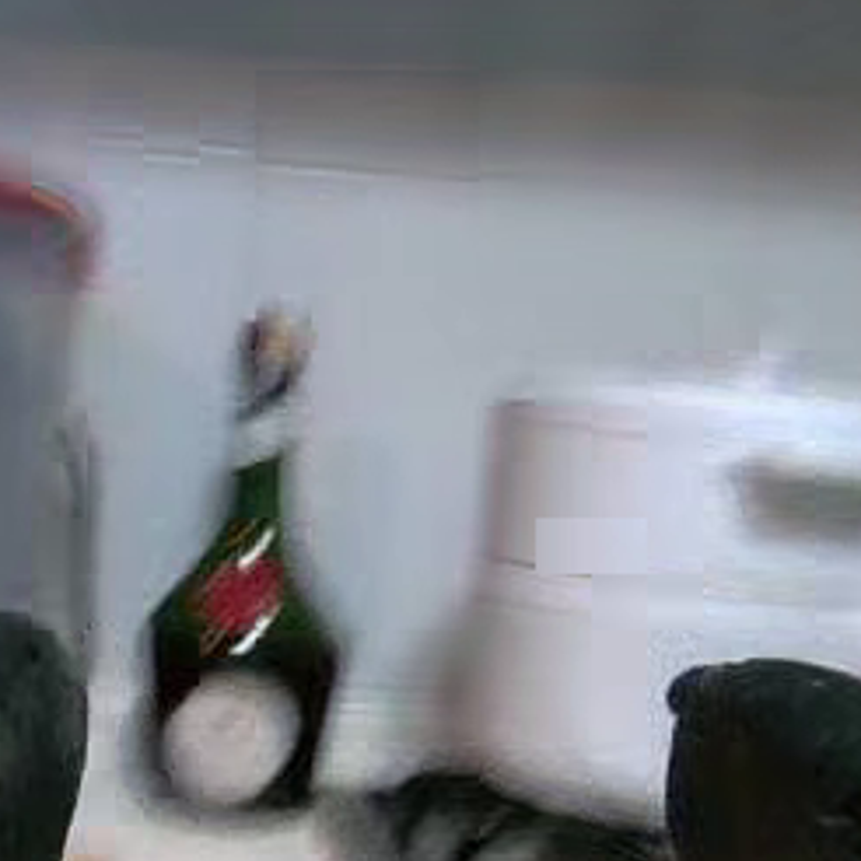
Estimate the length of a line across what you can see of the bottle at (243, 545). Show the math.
True size ≈ 23.0 cm
Edges: (243, 334), (243, 810)
Size in pixels = 810 − 334 = 476 px
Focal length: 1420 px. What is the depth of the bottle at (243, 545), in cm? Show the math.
Depth = focal length × true size / size in pixels = 1420 × 23.0 / 476 = 68.6 cm
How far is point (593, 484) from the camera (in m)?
0.560
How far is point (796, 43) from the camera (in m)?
0.811
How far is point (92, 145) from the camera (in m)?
0.790
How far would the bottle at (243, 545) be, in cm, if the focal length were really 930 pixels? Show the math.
Depth = focal length × true size / size in pixels = 930 × 23.0 / 476 = 44.9 cm
